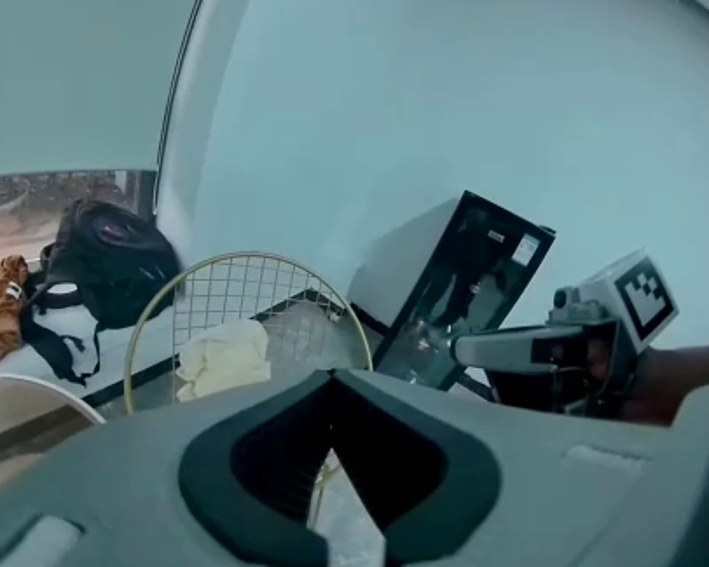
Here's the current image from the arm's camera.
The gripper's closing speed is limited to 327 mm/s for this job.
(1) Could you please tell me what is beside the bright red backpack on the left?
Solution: The backpack on the left is actually dark, nearly black, and there is an orange-brown, furry-looking item beside it.
(2) What is the depth value of the cloth at 222,360 in centimetres? Format: JSON
Solution: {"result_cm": 57.3}
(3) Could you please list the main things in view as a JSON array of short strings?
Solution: ["backpack", "round wire frame", "cloth", "tilted panel-like object", "gripper with a square marker", "wall"]
(4) Which is the closer of the two, the point at 245,278 or the point at 116,355? Format: JSON
Solution: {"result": "point at 116,355"}
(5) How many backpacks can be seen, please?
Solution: There is one backpack in view.
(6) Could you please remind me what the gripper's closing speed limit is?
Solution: The gripper's closing speed limit is 327 mm/s.
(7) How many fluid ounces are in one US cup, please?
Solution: 8 US fluid ounces
